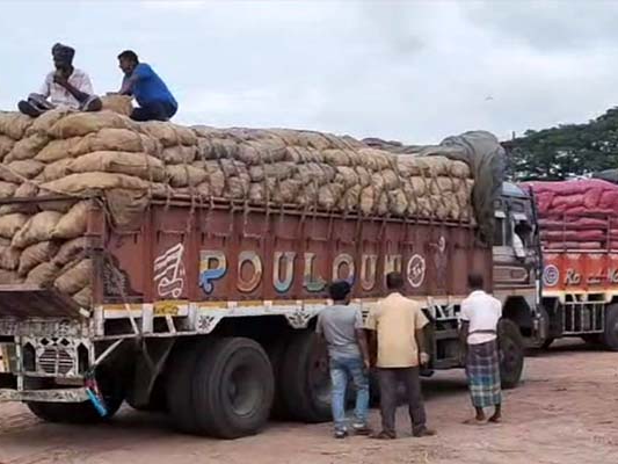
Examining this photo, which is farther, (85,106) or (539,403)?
(539,403)

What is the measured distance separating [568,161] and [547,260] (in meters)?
31.1

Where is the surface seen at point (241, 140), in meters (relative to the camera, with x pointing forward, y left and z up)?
(11.10, 0.64, 0.87)

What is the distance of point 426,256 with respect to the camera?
13.3 metres

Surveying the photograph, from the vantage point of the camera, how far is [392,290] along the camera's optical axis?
10.8 meters

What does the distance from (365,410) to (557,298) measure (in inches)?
363

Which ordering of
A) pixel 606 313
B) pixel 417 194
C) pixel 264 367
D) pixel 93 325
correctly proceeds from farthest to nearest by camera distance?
pixel 606 313 → pixel 417 194 → pixel 264 367 → pixel 93 325

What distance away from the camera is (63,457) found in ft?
31.3

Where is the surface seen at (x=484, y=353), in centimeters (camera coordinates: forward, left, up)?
(1156, -173, -120)

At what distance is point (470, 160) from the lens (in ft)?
46.7

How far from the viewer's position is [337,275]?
1199 cm

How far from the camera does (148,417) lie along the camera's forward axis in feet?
40.0

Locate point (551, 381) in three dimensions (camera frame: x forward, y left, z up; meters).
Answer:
(15.62, -3.22, -1.98)

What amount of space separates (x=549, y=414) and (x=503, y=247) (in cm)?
326

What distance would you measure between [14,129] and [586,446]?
18.3 feet

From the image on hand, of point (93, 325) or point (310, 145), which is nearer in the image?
point (93, 325)

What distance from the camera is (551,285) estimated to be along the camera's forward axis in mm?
19252

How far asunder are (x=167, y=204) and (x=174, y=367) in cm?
153

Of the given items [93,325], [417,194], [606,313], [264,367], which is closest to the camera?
[93,325]

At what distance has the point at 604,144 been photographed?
161 ft

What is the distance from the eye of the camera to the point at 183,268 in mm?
10072

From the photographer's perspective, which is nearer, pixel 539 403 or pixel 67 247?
pixel 67 247

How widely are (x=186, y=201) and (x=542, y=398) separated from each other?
18.4 feet
